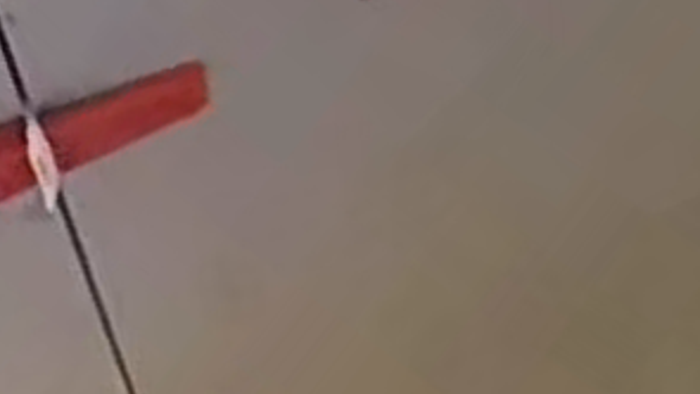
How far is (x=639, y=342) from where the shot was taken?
0.911 meters

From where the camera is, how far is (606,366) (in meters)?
0.914

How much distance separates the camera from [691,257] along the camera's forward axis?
0.887 m

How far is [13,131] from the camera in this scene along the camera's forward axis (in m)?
0.512

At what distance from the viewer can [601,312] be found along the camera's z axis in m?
0.900

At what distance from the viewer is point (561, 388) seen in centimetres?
91.6

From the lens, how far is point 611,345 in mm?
911

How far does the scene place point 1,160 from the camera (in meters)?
0.513

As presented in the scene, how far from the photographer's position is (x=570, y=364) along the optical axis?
35.93 inches
